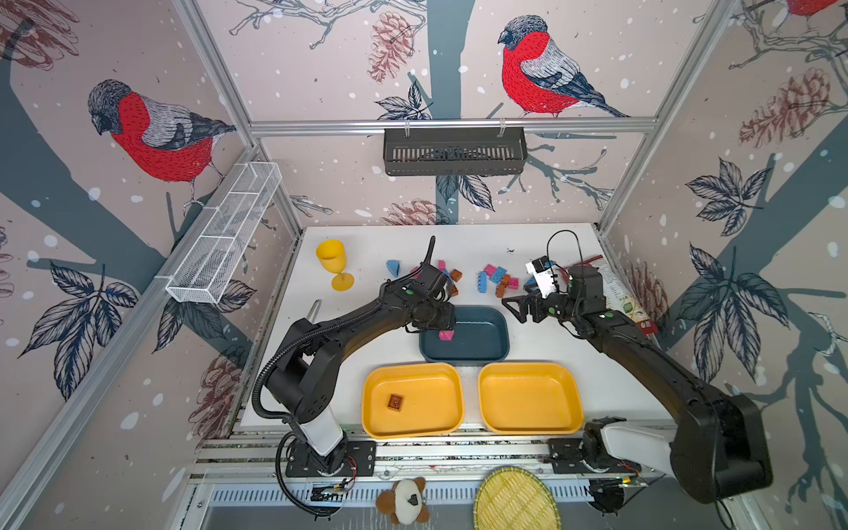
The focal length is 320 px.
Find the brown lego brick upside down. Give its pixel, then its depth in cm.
(395, 402), 81.2 cm
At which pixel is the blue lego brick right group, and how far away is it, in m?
(499, 272), 1.106 m
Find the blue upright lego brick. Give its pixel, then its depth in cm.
(482, 281), 106.2 cm
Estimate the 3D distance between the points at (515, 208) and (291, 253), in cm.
88.6
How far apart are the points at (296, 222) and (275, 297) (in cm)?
30.8
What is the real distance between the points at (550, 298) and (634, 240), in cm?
59.3
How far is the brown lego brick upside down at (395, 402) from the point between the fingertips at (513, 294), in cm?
41.0
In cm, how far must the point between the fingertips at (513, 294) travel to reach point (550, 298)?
11.8
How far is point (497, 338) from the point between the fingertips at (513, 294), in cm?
16.7
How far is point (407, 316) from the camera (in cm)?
63.7
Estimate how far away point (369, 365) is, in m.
0.890
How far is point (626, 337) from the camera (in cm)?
56.3
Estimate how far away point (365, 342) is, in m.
0.558
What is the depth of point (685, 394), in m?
0.445
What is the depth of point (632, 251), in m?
1.118
